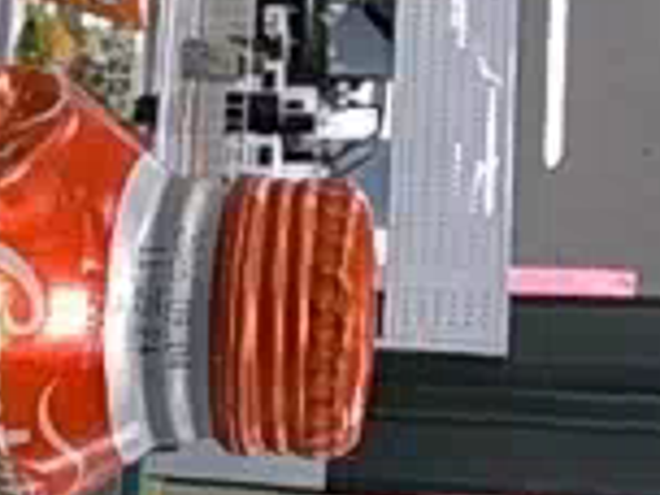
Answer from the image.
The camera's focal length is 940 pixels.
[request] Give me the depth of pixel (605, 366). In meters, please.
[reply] It's about 1.562 meters away.
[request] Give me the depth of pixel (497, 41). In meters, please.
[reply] It's about 1.608 meters away.
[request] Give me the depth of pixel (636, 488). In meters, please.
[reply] It's about 1.591 meters away.
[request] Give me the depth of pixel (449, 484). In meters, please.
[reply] It's about 1.593 meters away.
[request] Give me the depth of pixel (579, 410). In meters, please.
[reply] It's about 1.503 meters away.
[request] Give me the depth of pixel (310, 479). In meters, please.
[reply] It's about 2.243 meters away.
